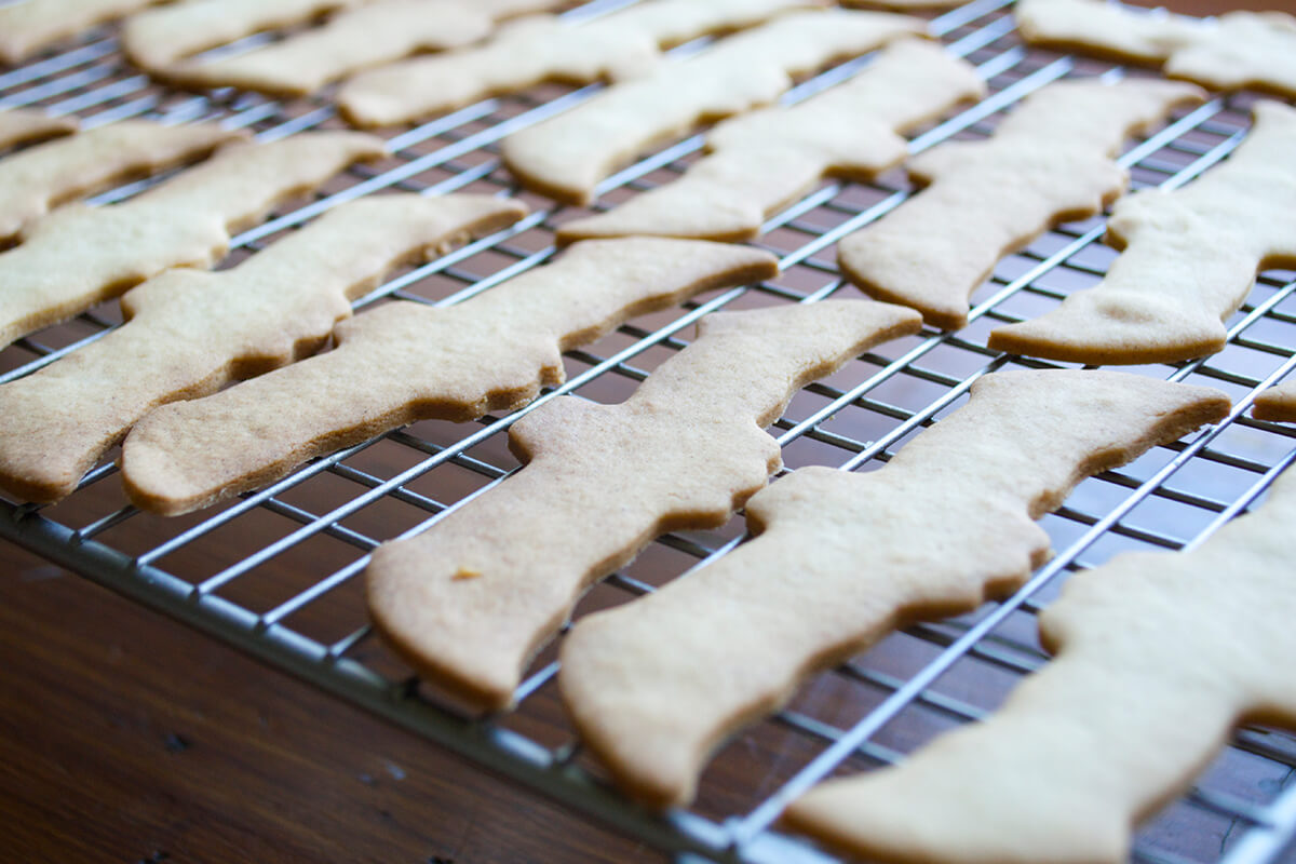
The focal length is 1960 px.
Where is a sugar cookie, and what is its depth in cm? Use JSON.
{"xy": [854, 567], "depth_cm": 24.0}
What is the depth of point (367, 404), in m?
0.28
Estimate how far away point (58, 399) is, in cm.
27.6
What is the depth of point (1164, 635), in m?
0.23
